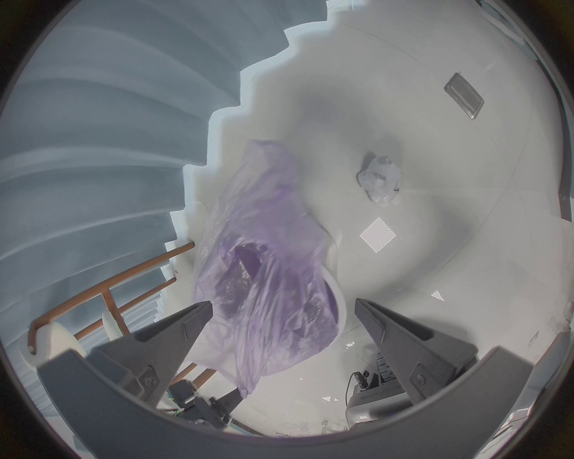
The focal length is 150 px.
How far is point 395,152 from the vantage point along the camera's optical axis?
29.5cm

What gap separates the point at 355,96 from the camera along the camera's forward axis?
28.4 cm

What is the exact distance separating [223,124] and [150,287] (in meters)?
0.849

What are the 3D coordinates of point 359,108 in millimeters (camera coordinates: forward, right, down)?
(291, 177, -294)

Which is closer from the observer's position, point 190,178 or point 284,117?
point 284,117

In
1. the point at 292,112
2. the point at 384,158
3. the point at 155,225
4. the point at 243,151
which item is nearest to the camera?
the point at 384,158

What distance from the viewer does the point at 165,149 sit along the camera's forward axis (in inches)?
11.58

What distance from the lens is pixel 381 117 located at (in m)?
0.282

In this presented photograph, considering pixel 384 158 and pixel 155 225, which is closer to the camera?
pixel 384 158

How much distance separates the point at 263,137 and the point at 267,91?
140 millimetres

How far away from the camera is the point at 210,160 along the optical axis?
1.513 feet

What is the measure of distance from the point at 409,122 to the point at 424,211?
0.217 meters

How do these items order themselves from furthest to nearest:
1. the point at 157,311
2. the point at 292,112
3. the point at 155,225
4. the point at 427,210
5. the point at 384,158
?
the point at 157,311, the point at 155,225, the point at 292,112, the point at 427,210, the point at 384,158

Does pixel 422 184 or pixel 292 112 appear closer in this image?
pixel 422 184

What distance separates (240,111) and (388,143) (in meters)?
0.417

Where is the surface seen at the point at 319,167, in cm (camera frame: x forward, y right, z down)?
(36.8, 8.2, -15.7)

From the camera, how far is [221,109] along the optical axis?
397mm

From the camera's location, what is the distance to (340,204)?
0.373 metres

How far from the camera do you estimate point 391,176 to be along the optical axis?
251 millimetres

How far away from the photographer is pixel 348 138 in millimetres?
326

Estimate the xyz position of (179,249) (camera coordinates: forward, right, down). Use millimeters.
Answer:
(517, -408, 77)

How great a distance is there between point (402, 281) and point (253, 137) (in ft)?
1.888

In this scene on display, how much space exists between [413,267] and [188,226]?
0.790 m
